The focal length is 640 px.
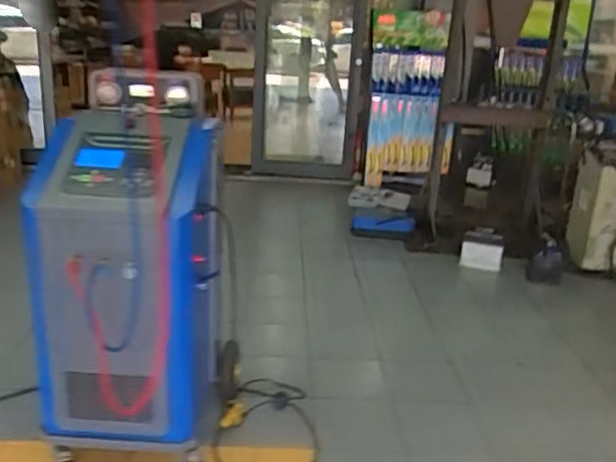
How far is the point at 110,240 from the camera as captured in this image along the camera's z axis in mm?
1592

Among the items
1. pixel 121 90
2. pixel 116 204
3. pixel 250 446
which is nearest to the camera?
pixel 116 204

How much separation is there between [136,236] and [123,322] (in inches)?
9.01

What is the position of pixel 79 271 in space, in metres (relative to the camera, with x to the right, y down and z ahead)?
(-0.574, 0.101, 1.600)

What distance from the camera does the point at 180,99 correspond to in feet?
5.92

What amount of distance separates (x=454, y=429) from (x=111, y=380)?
1.17 metres

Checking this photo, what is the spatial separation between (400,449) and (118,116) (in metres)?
1.35

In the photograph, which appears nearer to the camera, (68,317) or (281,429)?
(68,317)

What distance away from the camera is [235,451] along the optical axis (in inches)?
76.80

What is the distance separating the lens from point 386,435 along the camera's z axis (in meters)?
2.12

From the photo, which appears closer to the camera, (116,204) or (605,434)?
(116,204)

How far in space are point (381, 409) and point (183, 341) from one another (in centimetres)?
83.5

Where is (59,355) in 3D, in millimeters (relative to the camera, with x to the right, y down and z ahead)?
(-664, 332, 1694)

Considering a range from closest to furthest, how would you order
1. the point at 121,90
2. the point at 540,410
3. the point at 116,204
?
the point at 116,204, the point at 121,90, the point at 540,410

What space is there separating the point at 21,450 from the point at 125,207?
2.955ft

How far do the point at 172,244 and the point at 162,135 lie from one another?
0.29 metres

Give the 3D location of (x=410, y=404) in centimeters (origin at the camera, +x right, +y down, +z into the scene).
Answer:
(37.7, 64.0, 234.0)

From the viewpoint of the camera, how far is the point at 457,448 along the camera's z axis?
2084 mm

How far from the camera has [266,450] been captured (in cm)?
198.6

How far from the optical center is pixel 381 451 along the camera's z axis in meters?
2.03

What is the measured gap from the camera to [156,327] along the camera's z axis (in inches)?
64.61

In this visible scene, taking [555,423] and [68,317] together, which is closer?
[68,317]

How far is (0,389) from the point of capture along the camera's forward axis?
86.42 inches
